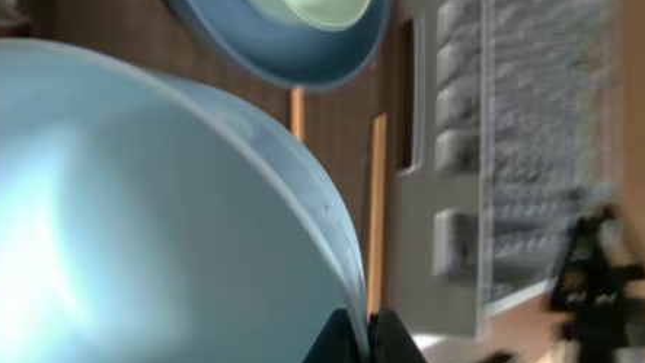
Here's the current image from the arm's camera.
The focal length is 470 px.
true distance point (609, 293) to point (613, 303) (millimeters) ... 8
nearer item, point (609, 293) vs point (203, 235) ... point (203, 235)
point (51, 161)–point (307, 75) distance (millimeters) ... 222
point (613, 303) vs point (89, 334) nearer ... point (89, 334)
point (307, 75) camera depth (millimeters) ... 330
point (162, 177) → point (89, 334) length (millimeters) ... 50
